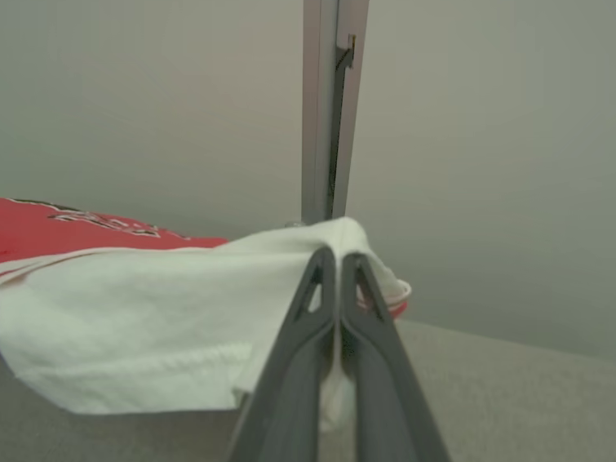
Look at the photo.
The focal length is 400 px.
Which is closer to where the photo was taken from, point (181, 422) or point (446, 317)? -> Point (181, 422)
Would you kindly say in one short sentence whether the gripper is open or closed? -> The gripper is closed on a piece of fabric.
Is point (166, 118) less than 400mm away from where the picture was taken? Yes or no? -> No
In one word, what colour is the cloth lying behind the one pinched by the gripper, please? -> Red
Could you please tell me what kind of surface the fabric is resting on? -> A plain grey surface
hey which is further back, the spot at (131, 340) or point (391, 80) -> Point (391, 80)
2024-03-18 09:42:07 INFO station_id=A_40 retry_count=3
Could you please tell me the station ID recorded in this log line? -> A_40
